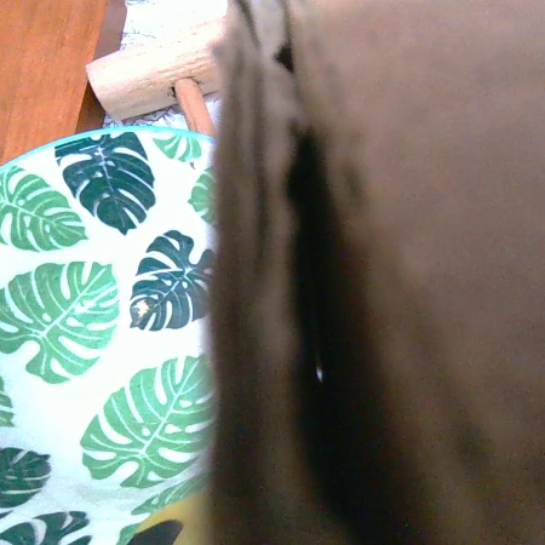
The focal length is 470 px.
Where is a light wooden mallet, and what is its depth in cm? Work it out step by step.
Location: (147, 78)
Endpoints: (87, 66), (217, 77)
Apparent span = sqrt((217 - 87)**2 + (77 - 66)**2) = 130 px
Actual span ~ 5.4 cm
Depth = focal length * actual span / apparent span = 470 * 5.4 / 130 = 19.5 cm
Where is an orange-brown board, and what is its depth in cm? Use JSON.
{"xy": [15, 55], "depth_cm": 21.3}
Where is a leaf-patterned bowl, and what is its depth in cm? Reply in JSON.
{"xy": [79, 396], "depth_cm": 16.1}
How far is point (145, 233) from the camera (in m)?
0.176
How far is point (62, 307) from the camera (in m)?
0.168
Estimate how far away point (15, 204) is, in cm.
15.4
